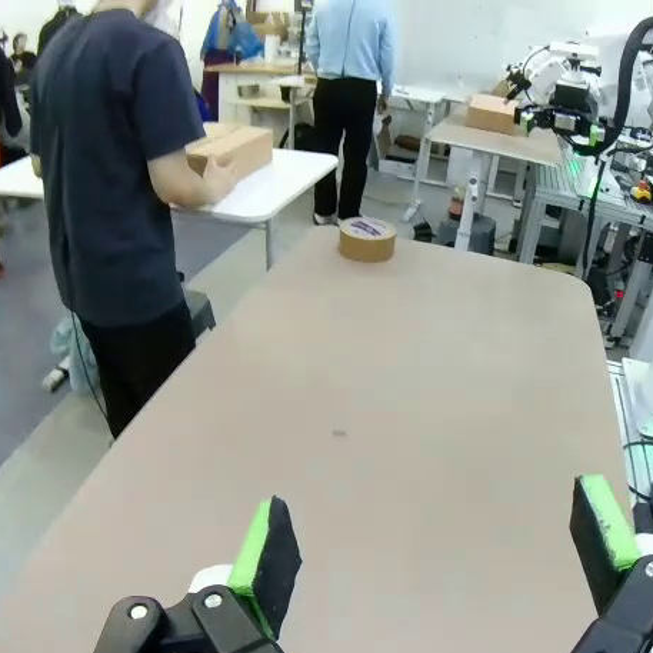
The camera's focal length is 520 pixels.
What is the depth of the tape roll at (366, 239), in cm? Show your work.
True size ≈ 10.8 cm
Edges: (340, 240), (395, 240)
Size in the image = 395 - 340 = 55 px
Depth = focal length × true size / size in the image = 520 × 10.8 / 55 = 102.1 cm
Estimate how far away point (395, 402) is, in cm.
71.5
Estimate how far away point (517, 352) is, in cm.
85.3
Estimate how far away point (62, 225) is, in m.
0.853
